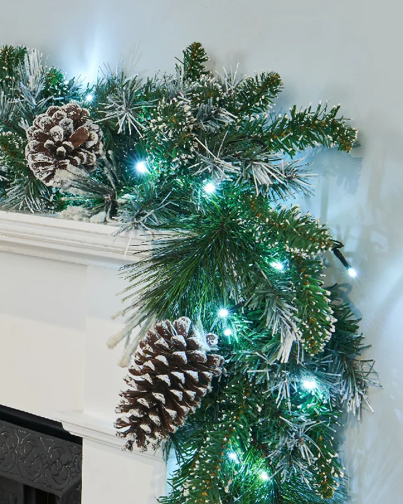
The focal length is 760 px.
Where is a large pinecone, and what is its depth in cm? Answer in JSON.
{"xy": [165, 382], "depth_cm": 58.7}
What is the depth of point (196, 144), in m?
0.606
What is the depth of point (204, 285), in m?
0.586
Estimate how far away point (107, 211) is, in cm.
66.6
